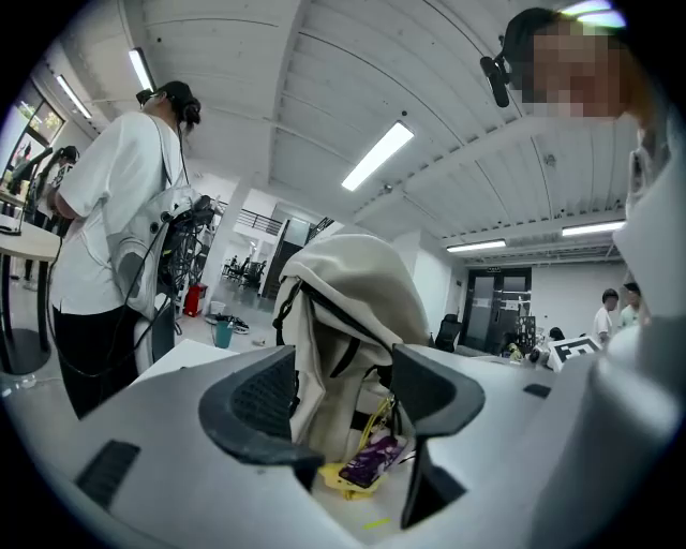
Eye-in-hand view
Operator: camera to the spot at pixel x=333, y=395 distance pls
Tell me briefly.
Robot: About 18.4 centimetres from the camera.
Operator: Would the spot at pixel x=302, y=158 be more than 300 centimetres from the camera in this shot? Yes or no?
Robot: no
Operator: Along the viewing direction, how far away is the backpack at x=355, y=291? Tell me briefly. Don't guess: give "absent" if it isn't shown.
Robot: I'd estimate 18.6 centimetres.
